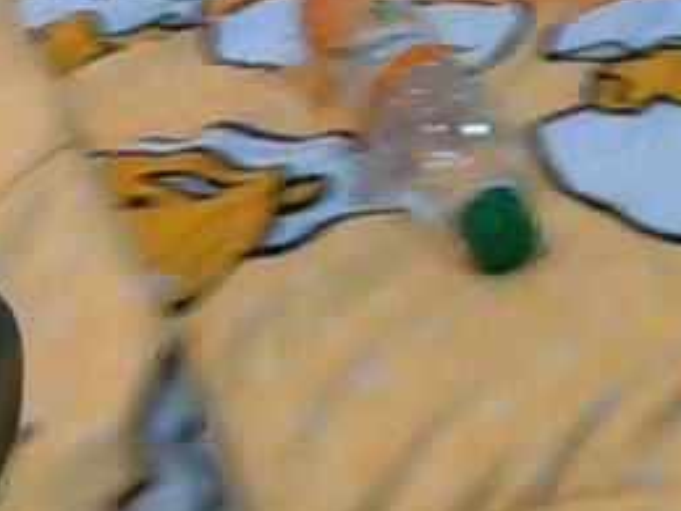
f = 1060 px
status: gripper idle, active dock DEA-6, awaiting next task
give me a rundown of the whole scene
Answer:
A blurry close view of tan fabric printed with cartoon-like shapes in white, pale blue and golden brown with dark outlines. A clear plastic bottle with a green cap and some orange on it lies on the fabric. A dark rounded shape pokes in at the left edge.
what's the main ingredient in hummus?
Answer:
Chickpeas
Estimate the distance between the camera and the spot at pixel (61,373). Use a full sentence.
Answer:
The estimated depth of the spot at pixel (61,373) from the camera is 0.291 m.
What's the spatial distance between the spot at pixel (467,213) and the bottle at (404,106)? Use a full sentence.
Answer:
The segment joining the spot at pixel (467,213) and the bottle at (404,106) has a length of 0.068 m.
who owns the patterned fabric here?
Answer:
Can't tell from the photo.
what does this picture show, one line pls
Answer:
A clear, green-capped bottle lying on tan fabric with a cartoon-style print.
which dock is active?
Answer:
DEA-6
